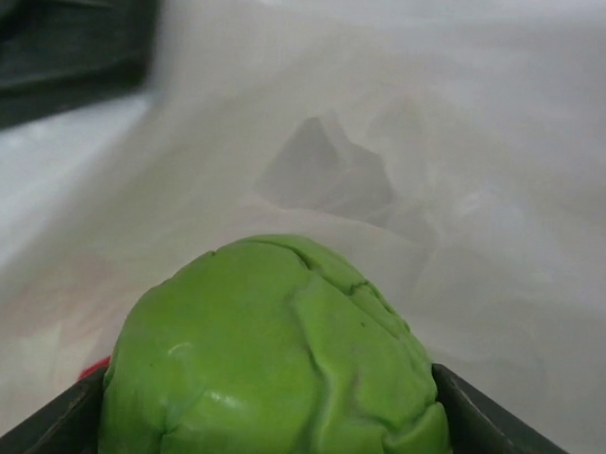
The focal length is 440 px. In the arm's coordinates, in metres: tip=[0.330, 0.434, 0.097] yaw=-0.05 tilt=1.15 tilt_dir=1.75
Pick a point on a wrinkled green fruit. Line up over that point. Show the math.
Wrinkled green fruit: pixel (265, 378)
Where the gripper would land: (271, 390)
Offset right in the image ≈ 0.011 m
Offset up in the image ≈ -0.006 m (measured parallel to the ground, though from here the point appears above the landing spot)
Image right, in the arm's axes = (cos(yaw), sin(yaw)) = (cos(-0.05), sin(-0.05)) = (0.999, -0.050)
Image up, in the arm's axes = (-sin(yaw), cos(yaw)) = (0.050, 0.999)
Move = offset right × image right + offset up × image up = 0.011 × (0.999, -0.050) + (-0.006) × (0.050, 0.999) = (0.011, -0.007) m
Goal = tip + move = (0.330, 0.434) + (0.011, -0.007) = (0.341, 0.427) m
Length of the move = √(0.011² + (-0.007)²) = 0.013 m
Lined up before moving (within 0.02 m)? 0.013 < 0.02, so yes
